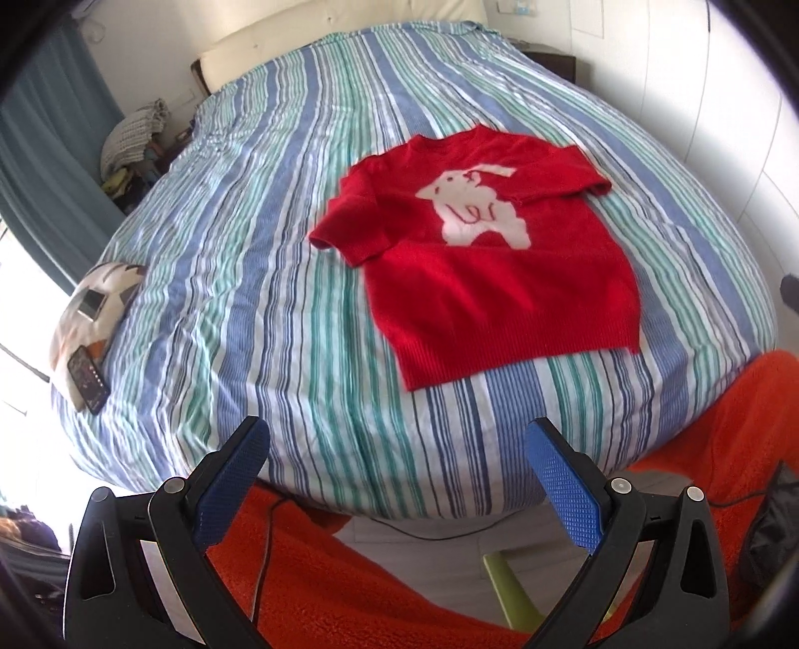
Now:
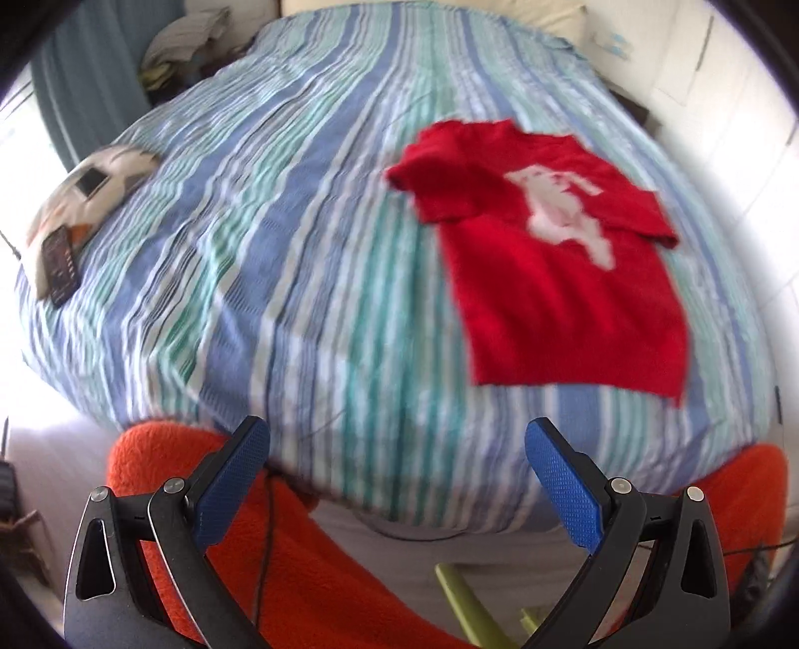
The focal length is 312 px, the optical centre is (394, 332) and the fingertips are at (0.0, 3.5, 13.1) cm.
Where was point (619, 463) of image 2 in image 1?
[579, 424]
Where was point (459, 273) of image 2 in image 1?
[380, 303]
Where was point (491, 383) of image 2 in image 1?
[421, 387]
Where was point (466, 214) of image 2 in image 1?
[384, 247]
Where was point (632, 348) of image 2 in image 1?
[564, 313]
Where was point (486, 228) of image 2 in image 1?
[401, 253]
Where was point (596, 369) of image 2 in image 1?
[524, 346]
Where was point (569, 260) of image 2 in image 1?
[480, 255]
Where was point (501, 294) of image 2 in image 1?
[417, 310]
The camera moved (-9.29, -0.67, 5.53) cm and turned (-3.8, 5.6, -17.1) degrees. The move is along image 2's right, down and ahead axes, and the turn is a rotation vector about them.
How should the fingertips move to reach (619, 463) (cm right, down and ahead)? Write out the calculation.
Match in image 1: (579, 424)
Lens distortion: too large to triangulate
Depth by eye ~ 21.0 cm
Right of the camera ~ 20.6 cm
Down from the camera ~ 11.9 cm
From the fingertips = (right, down, depth) - fingertips = (20.6, 11.9, 21.0) - (0.0, 3.5, 13.1) = (20.6, 8.4, 7.9) cm
Between the fingers? no
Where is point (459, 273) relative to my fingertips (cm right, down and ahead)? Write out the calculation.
Match in image 1: (380, 303)
Lens distortion: small
Corrected for the turn = (380, 303) rotated by (3.8, -5.6, 17.1) degrees = (362, 274)
Parallax in x = 362 - 459 = -97 px
Pixels from centre = 362 - 394 = -32 px
Depth = (focal length * move right - pixels from centre * move ahead) / parallax = (312 * (-9.29) - (-32) * 5.53) / (-97) = (-2898.48 - (-176.96)) / (-97) = -2721.52 / (-97) = 28.1 cm
Right of the camera ~ 6.0 cm
Down from the camera ~ -5.4 cm
From the fingertips = (right, down, depth) - fingertips = (6.0, -5.4, 28.1) - (0.0, 3.5, 13.1) = (6.0, -8.9, 15.0) cm
Between the fingers? no
